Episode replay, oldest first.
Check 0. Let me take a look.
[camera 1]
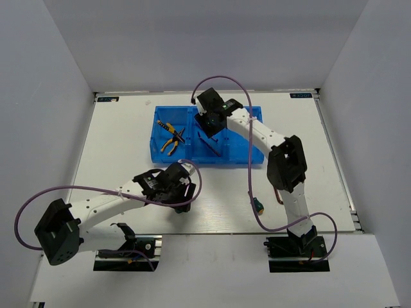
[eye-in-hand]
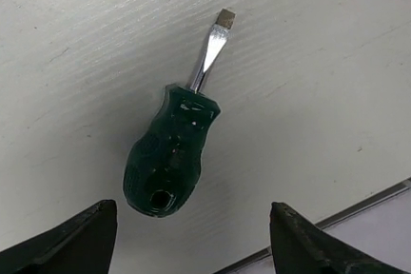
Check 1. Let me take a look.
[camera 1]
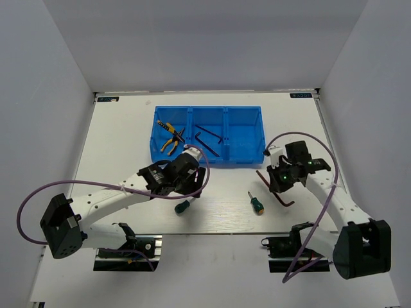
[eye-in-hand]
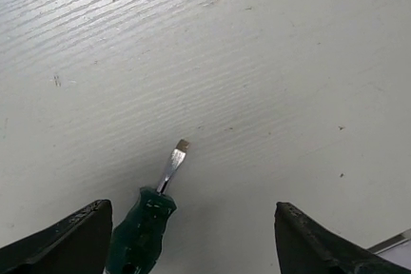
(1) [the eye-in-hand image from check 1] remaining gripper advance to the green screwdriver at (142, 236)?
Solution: About 3.0 cm.
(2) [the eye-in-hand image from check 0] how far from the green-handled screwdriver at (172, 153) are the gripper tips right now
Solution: About 2.8 cm.
